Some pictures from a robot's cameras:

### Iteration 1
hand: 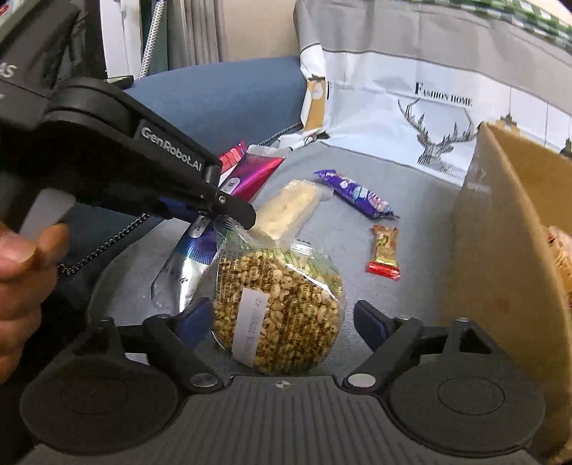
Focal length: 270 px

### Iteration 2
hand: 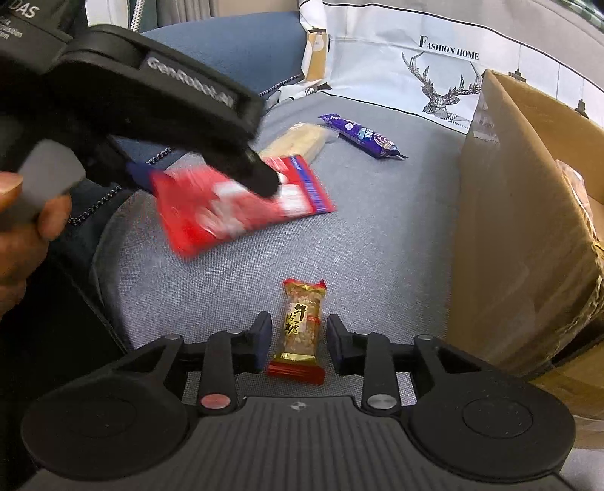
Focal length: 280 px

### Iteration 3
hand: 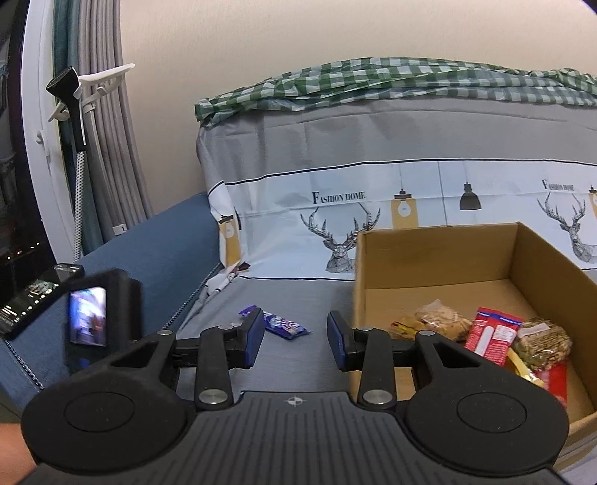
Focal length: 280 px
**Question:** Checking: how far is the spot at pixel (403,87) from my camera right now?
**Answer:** approx. 56.7 cm

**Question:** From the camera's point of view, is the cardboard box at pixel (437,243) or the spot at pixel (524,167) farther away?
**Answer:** the spot at pixel (524,167)

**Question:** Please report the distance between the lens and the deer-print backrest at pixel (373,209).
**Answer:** approx. 62.6 cm

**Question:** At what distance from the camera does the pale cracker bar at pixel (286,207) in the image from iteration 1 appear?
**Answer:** approx. 27.6 cm

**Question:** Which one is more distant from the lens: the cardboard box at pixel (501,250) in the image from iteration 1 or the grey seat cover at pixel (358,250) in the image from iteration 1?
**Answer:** the grey seat cover

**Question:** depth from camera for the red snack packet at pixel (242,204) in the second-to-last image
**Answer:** approx. 19.7 cm

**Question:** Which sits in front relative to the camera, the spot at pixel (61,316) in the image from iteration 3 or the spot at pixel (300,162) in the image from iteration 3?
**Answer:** the spot at pixel (61,316) in the image from iteration 3

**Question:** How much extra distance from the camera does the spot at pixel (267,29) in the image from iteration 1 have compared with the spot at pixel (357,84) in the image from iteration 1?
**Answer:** approx. 20.3 cm

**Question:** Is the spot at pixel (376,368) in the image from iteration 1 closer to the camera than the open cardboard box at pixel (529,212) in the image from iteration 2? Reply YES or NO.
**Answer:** YES

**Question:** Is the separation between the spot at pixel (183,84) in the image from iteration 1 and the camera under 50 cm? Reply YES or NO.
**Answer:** YES

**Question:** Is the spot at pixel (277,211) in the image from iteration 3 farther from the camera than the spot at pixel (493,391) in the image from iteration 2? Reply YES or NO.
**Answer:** YES

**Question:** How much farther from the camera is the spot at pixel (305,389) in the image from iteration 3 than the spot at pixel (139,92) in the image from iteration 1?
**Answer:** 8.0 cm

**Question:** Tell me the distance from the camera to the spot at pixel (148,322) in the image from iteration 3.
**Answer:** approx. 37.3 cm

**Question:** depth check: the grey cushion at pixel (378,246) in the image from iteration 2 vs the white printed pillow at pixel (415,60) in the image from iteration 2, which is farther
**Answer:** the white printed pillow

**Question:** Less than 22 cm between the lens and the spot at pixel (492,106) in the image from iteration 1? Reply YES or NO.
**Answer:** NO

